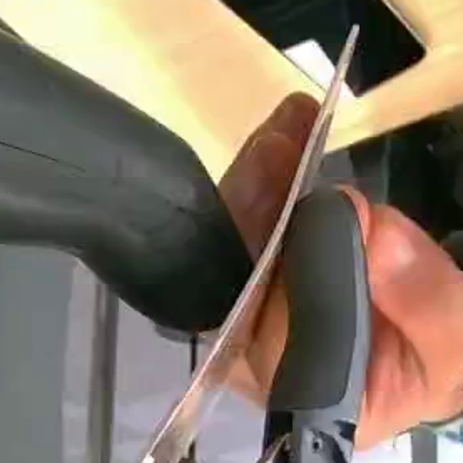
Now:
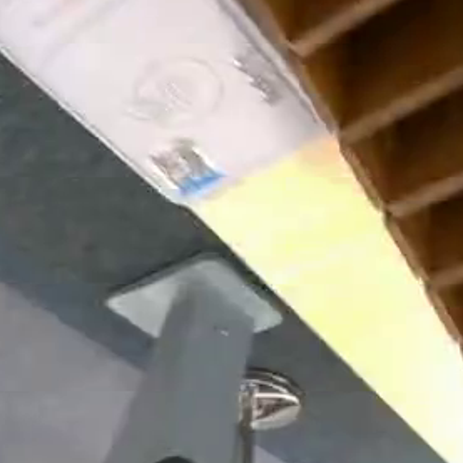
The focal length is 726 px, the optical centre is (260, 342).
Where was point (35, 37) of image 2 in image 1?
out of view
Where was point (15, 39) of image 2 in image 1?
out of view
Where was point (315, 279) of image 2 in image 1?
out of view
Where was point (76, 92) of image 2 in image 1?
out of view
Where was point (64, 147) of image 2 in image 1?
out of view
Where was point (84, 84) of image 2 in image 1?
out of view
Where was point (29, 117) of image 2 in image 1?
out of view
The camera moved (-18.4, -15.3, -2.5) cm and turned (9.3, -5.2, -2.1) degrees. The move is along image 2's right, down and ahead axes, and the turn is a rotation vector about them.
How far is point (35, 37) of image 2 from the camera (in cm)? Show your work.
Match in image 1: out of view, so can't triangulate
Depth ≈ 24.3 cm
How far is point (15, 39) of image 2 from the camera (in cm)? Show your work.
Match in image 1: out of view, so can't triangulate
Depth ≈ 24.4 cm
